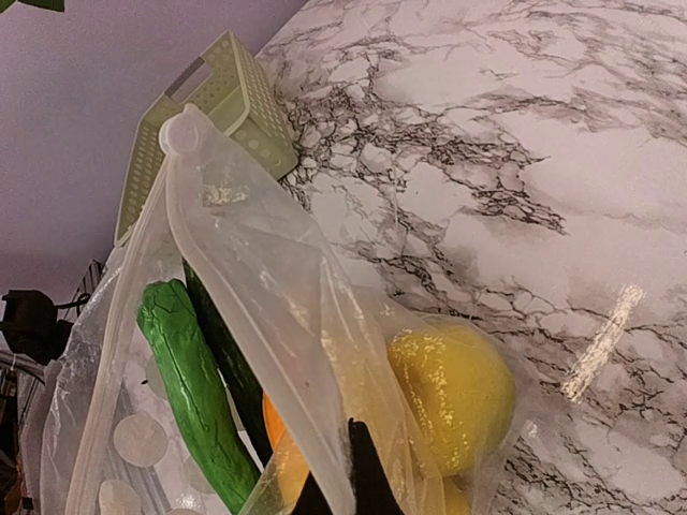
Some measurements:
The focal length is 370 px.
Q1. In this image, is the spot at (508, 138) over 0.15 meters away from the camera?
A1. Yep

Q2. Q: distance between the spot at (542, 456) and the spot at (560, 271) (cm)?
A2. Close to 10.3 centimeters.

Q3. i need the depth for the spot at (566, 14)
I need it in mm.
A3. About 245 millimeters from the camera.

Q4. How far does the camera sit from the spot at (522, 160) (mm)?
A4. Approximately 225 millimeters.

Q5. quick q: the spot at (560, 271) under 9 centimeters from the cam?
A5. Nope

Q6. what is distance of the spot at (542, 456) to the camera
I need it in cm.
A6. About 15.2 centimeters from the camera.

